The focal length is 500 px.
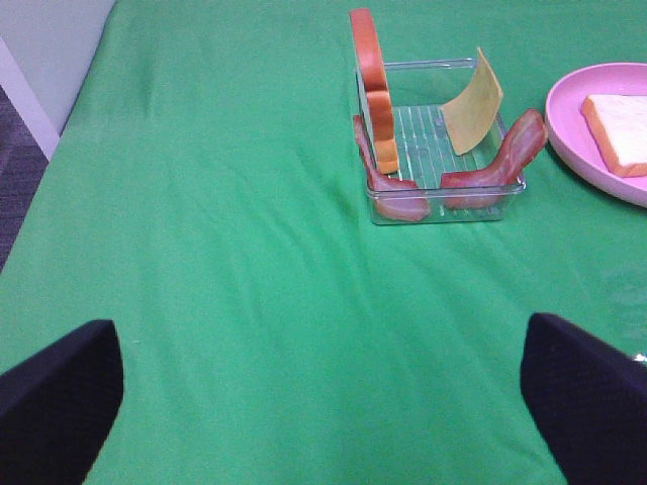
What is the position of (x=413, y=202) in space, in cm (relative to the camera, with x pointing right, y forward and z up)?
(8.1, 43.8, 1.6)

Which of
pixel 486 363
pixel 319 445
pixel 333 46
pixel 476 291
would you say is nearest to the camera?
pixel 319 445

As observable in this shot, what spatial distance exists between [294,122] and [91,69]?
28.9 cm

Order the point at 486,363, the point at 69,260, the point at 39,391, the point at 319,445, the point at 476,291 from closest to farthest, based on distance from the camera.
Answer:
the point at 39,391
the point at 319,445
the point at 486,363
the point at 476,291
the point at 69,260

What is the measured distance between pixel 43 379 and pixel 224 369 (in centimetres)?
30.1

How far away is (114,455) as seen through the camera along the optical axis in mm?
342

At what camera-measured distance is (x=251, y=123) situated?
1.837ft

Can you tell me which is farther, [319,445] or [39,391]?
[319,445]

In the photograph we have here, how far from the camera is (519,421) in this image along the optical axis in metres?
0.345

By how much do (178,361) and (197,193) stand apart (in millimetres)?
176

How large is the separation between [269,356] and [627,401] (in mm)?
320

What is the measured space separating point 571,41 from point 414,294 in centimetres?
43.2

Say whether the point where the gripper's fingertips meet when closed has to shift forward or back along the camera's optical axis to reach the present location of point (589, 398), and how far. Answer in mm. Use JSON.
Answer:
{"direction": "back", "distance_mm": 25}

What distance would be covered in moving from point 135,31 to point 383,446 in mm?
621

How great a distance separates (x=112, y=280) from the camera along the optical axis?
1.421 ft

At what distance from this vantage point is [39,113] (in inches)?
21.06

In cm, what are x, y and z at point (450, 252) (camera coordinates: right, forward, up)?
(11.3, 43.7, -2.8)

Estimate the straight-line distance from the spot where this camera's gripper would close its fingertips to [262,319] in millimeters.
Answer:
290

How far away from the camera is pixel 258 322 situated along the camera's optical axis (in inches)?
15.79

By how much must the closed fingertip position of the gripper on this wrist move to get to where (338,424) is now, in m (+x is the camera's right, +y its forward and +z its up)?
(0.012, 0.227, -0.110)

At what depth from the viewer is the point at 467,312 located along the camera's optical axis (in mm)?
399

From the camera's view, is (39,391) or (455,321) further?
(455,321)

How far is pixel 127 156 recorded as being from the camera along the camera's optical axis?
53.5 centimetres

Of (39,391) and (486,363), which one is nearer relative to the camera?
(39,391)

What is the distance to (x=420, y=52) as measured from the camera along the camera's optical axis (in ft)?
2.082

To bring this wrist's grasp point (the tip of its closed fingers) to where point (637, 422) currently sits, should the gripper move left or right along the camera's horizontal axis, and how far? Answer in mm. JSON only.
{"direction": "right", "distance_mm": 52}

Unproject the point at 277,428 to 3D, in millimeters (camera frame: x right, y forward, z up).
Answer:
(-30, 348, -145)
